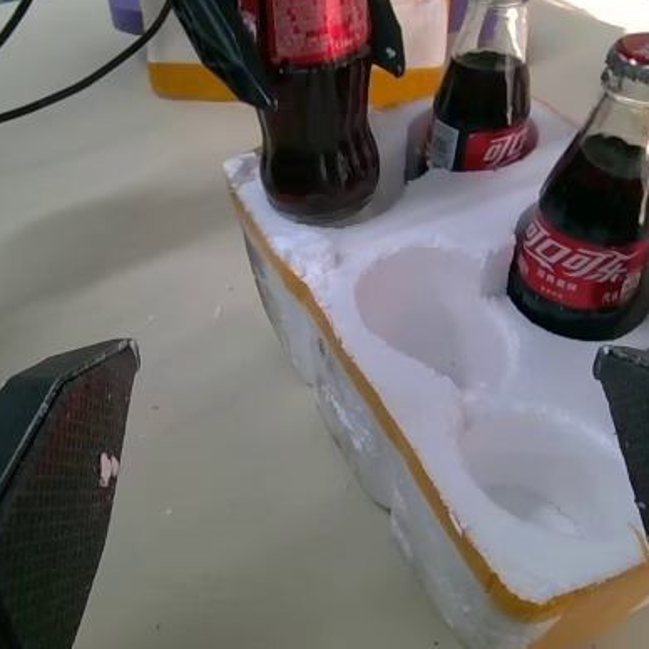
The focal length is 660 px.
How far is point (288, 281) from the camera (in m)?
0.295
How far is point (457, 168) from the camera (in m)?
0.320
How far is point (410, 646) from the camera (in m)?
0.270
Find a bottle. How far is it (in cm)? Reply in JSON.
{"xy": [586, 243], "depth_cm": 24.4}
